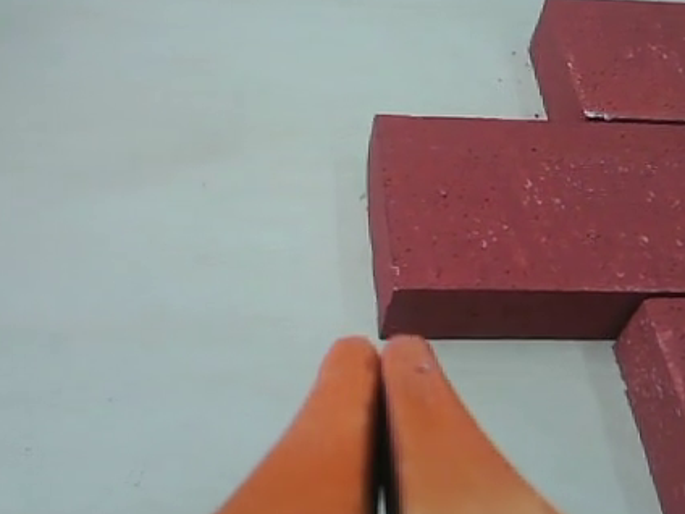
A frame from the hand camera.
Tell which is farther away: the spot at (485, 227) or the spot at (331, 42).
The spot at (331, 42).
What's the range from the camera to the spot at (672, 107)?
About 476 mm.
What's the z-distance of the spot at (33, 332) from the camera?
About 405 mm.
Could you estimate how far the spot at (10, 414) is from the camera?
About 381 mm.
